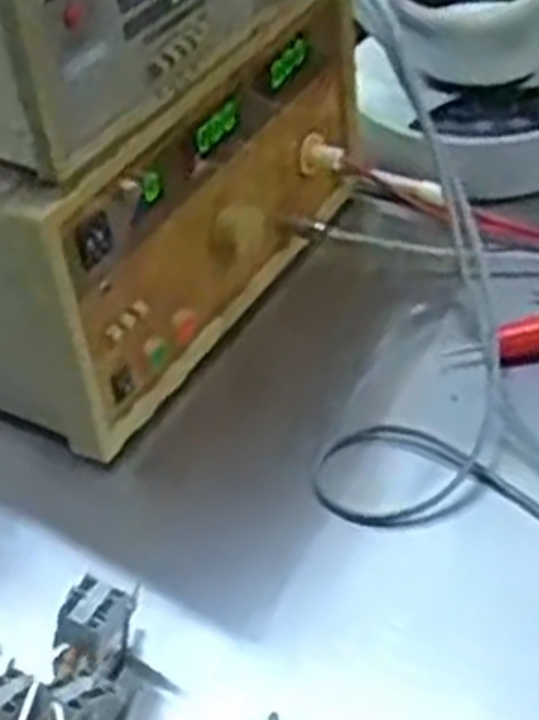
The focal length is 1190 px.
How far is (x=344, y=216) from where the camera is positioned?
868 millimetres

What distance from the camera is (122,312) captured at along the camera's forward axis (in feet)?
2.156

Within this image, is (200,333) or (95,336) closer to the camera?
(95,336)

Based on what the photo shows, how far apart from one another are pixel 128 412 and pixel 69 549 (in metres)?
0.093

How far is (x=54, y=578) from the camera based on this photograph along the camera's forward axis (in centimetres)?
62.9

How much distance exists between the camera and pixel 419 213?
835 millimetres

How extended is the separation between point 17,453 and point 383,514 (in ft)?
0.738

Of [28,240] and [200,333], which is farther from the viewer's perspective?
[200,333]

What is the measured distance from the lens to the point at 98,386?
650 mm

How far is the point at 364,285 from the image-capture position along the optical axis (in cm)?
77.5

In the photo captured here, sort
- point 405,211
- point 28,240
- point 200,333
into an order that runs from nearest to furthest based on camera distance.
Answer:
point 28,240 → point 200,333 → point 405,211

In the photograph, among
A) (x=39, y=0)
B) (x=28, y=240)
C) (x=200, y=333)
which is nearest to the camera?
(x=39, y=0)

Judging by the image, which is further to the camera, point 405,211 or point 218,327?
point 405,211

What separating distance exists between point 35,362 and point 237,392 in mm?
147

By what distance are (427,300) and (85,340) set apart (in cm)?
24.5

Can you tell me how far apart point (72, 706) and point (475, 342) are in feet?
1.138

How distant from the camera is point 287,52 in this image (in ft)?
2.446

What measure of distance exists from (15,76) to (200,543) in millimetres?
282

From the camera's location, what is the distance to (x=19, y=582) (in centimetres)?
63.0

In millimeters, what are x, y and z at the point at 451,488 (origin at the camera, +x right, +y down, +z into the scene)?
(98, 70, 654)

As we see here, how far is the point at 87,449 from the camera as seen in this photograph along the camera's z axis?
677 mm

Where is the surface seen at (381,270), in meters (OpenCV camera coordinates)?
(0.071, -0.057, 0.775)

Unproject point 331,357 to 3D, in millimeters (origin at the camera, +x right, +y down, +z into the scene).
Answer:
(39, -2, 756)
